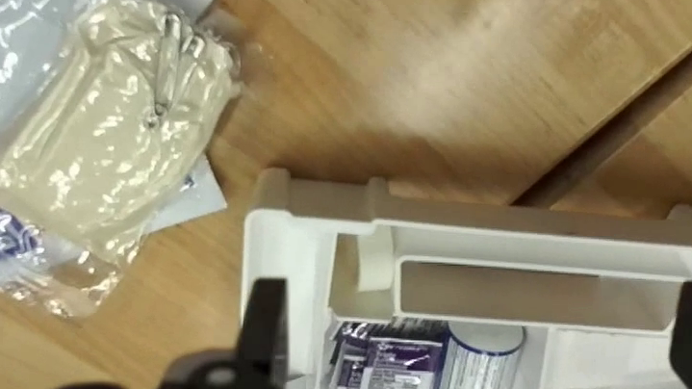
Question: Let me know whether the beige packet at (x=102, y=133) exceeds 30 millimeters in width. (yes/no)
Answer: Yes

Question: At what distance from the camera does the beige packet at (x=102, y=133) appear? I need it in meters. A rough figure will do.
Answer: 0.25 meters

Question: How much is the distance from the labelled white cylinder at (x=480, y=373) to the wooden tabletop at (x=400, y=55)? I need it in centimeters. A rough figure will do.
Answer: 13 centimeters

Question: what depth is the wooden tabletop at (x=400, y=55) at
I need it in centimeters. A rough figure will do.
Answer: 26 centimeters

